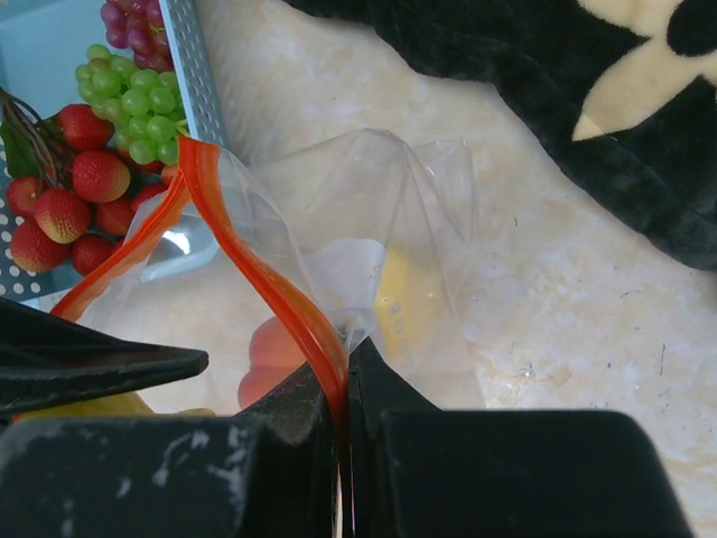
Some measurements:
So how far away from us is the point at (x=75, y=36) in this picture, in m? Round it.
0.39 m.
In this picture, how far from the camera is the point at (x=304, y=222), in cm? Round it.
36 cm.
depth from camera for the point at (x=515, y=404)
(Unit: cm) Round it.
35 cm.
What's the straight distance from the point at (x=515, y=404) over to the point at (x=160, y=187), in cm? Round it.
33 cm.
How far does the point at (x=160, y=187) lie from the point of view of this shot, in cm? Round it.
35 cm.
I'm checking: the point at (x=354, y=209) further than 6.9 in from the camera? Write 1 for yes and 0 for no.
1
